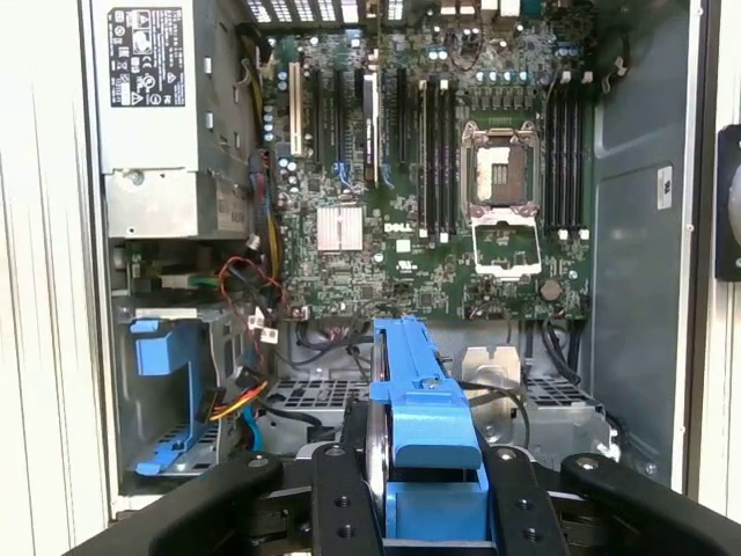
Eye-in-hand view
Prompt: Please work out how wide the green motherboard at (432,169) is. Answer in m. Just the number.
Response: 0.305

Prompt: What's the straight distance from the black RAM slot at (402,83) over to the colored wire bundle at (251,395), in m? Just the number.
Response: 0.317

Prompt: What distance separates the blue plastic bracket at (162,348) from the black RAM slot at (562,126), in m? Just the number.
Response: 0.408

